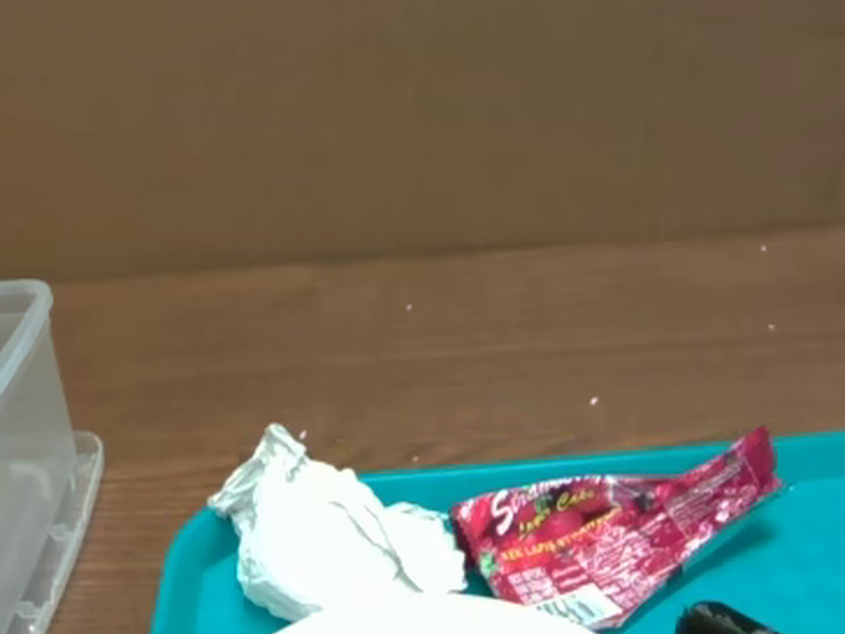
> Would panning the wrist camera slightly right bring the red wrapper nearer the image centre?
Yes.
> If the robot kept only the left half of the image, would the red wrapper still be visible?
No.
